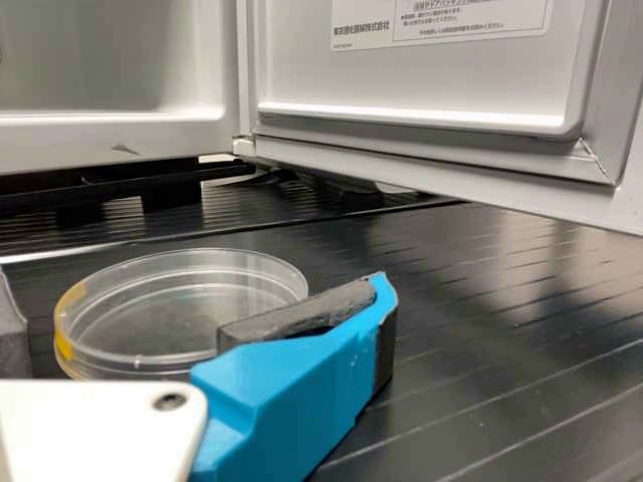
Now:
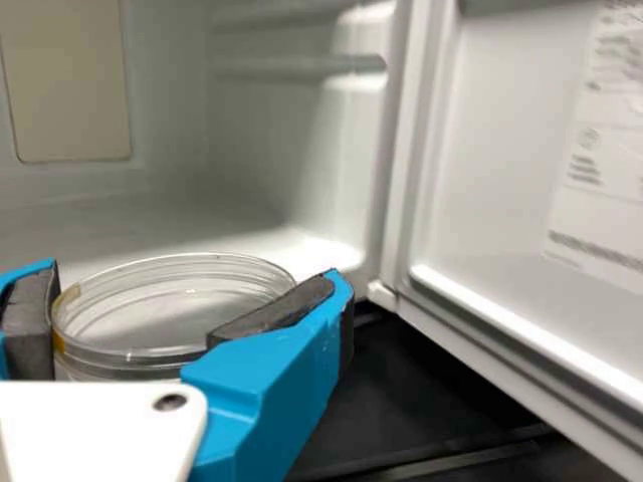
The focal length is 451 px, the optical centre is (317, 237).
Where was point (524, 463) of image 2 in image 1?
[344, 222]
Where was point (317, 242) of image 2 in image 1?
[186, 110]
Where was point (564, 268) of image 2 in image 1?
[344, 52]
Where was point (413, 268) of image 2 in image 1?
[260, 104]
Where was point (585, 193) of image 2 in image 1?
out of view
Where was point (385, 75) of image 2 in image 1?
out of view
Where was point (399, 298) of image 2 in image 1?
[255, 141]
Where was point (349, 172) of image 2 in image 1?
[203, 37]
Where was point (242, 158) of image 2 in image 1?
[115, 57]
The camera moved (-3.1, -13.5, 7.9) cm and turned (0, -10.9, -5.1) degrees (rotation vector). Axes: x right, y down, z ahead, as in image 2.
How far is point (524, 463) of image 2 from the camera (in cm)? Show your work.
Match in image 1: (344, 222)
Lens distortion: small
With the camera's turn undone = (344, 222) rotated by (0, 10.9, 5.1) degrees = (433, 228)
Parallax in y = 228 - 463 = -235 px
Pixels from centre = 228 - 237 = -9 px
Depth = (focal length × move down - pixels from centre × move ahead) / parallax = (451 × (-13.5) - (-9) × 7.9) / (-235) = (-6088.5 - (-71.1)) / (-235) = -6017.4 / (-235) = 25.6 cm
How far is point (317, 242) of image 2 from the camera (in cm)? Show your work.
Match in image 1: (186, 110)
Lens distortion: small
With the camera's turn undone = (186, 110) rotated by (0, 10.9, 5.1) degrees = (286, 107)
Parallax in y = 107 - 242 = -135 px
Pixels from centre = 107 - 237 = -130 px
Depth = (focal length × move down - pixels from centre × move ahead) / parallax = (451 × (-13.5) - (-130) × 7.9) / (-135) = (-6088.5 - (-1027)) / (-135) = -5061.5 / (-135) = 37.5 cm
